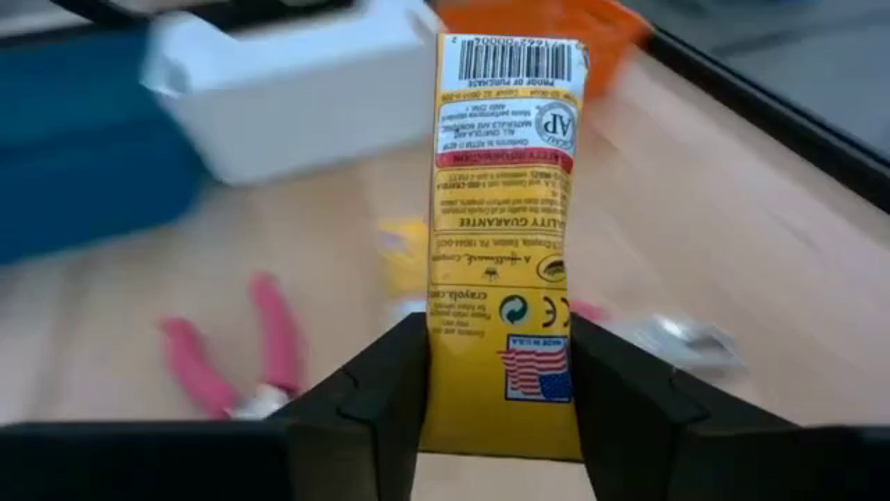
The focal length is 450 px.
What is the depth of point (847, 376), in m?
0.21
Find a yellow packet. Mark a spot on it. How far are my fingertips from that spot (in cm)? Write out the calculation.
Where the fingertips would meet: at (491, 328), depth ~ 10.9 cm
Yellow packet: at (504, 237), depth ~ 9.1 cm
Ahead = object depth - fingertip depth = 9.1 - 10.9 = -1.8 cm
Right of the fingertips ~ 0.1 cm
Down from the fingertips ~ -2.1 cm
Total distance = sqrt(ahead**2 + right**2 + down**2) = sqrt((-1.8)**2 + 0.1**2 + (-2.1)**2) = 2.8 cm
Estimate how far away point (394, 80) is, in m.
0.31
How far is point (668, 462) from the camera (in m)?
0.06
